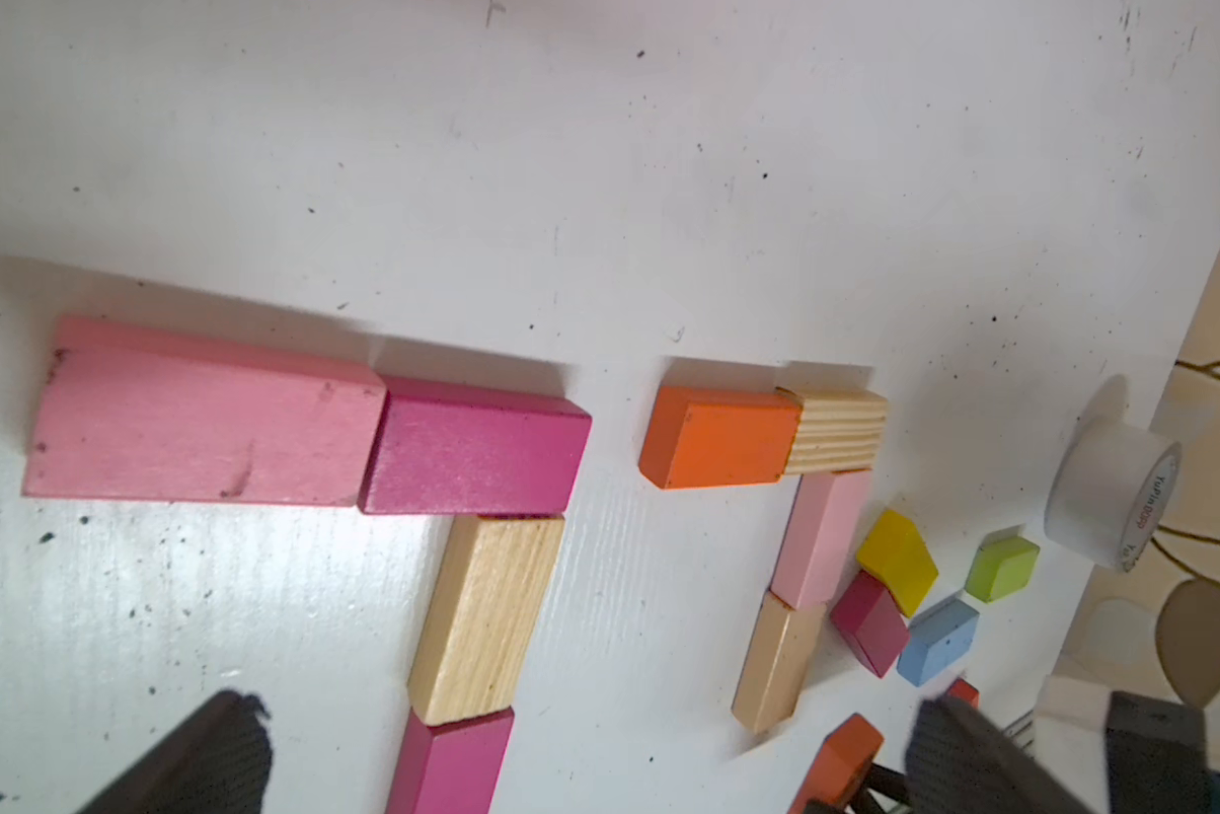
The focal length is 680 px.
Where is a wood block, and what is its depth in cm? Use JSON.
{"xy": [477, 449], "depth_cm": 17.1}
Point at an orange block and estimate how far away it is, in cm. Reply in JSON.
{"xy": [720, 436], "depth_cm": 22.7}
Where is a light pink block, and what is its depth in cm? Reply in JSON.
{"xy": [829, 500], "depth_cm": 28.0}
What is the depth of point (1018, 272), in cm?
35.2
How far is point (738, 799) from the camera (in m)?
0.341
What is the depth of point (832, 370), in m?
0.279
